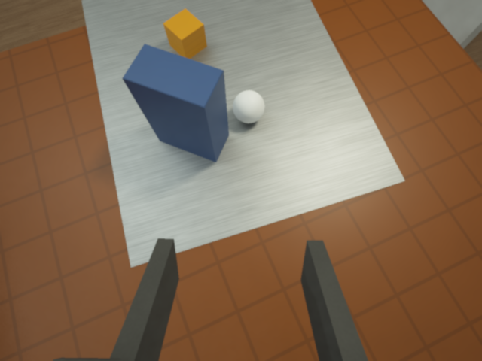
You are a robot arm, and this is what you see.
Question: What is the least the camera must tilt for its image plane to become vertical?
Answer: Approx. 72°

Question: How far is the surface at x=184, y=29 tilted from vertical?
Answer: Approx. 90°

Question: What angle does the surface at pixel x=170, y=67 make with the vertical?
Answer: Approx. 90°

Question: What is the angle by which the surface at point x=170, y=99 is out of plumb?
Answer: Approx. 1°

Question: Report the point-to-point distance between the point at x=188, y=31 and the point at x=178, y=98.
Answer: Approx. 7.7 inches

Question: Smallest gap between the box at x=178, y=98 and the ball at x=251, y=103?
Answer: Approx. 0.8 inches

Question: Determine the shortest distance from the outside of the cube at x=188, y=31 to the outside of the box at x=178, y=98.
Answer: Approx. 3.7 inches

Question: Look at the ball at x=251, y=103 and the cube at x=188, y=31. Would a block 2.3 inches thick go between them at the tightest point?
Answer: Yes

